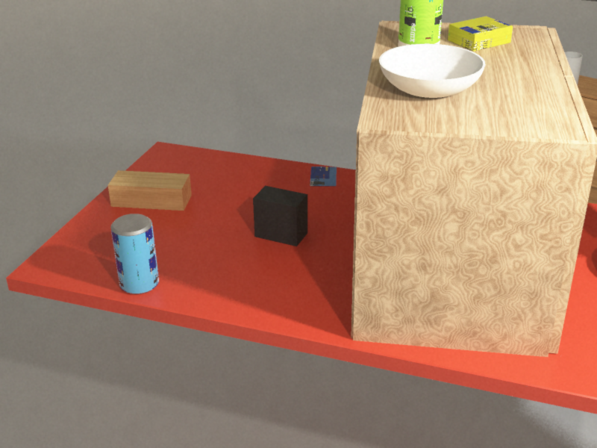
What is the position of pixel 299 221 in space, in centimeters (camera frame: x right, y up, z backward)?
(0.2, 0.5, -146.5)

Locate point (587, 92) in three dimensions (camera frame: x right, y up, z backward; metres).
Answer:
(0.981, 0.447, -2.768)

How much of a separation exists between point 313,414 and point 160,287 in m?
0.955

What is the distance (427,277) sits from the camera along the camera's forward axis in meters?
1.171

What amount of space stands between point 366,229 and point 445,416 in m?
1.194

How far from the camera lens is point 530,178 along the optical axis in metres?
1.068

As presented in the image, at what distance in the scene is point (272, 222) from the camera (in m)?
1.476

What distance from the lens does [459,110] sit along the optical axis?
44.43 inches

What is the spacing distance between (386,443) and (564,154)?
1.252m

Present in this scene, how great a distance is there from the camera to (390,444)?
2.100 metres

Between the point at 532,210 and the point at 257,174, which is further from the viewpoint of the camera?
the point at 257,174

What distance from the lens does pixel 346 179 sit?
1.698 meters

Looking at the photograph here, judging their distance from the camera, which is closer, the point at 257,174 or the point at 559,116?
the point at 559,116

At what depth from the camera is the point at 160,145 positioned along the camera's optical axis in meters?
1.849

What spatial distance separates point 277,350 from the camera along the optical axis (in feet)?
7.951

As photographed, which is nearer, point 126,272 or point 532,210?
point 532,210

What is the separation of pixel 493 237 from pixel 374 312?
21.4cm
